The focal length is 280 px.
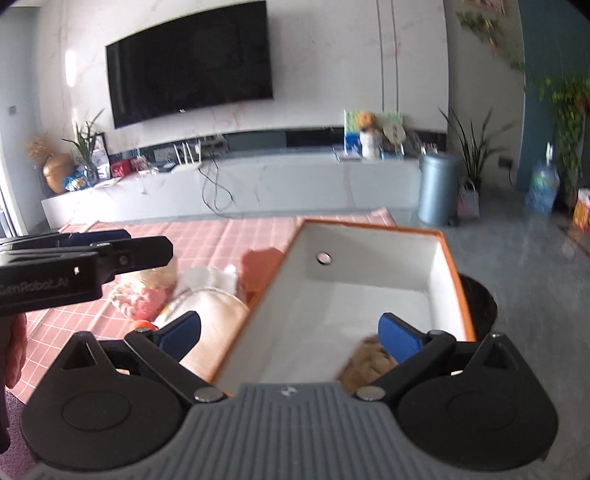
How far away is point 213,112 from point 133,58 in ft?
2.466

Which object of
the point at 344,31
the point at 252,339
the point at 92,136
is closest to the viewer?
the point at 252,339

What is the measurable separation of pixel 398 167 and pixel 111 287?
1541 millimetres

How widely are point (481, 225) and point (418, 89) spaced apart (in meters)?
0.960

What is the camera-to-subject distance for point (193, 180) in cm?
163.2

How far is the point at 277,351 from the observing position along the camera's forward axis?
1.118ft

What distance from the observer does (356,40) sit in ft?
4.339

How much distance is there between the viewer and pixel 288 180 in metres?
1.602

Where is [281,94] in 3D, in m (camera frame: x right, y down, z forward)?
(-0.060, -0.969, 1.555)

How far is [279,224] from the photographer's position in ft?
2.164

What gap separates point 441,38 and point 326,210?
145.9 centimetres

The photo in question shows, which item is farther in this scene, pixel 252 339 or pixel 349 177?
pixel 349 177

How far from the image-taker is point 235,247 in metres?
0.583

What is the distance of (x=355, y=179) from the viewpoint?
1.569m

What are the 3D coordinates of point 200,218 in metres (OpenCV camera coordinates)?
(-0.589, -0.196, 1.733)

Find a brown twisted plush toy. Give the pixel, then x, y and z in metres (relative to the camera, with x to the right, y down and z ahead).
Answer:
(369, 364), at (0.083, 0.122, 0.267)

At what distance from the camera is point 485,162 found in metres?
1.643

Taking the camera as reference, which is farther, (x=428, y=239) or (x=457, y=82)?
(x=457, y=82)
